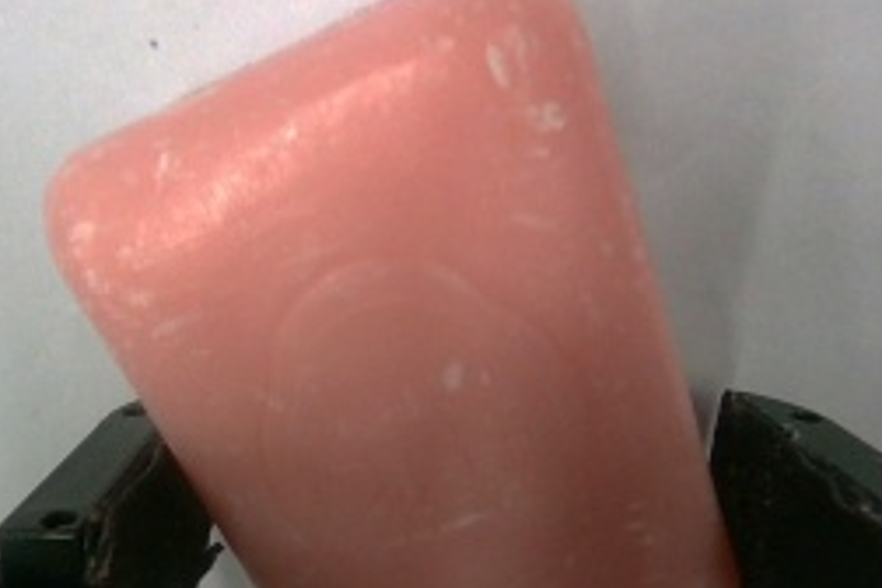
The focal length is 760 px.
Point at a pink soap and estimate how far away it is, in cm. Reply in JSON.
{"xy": [348, 239], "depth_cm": 5.9}
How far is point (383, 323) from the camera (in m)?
0.06
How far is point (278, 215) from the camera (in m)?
0.06
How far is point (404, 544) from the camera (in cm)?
7.1
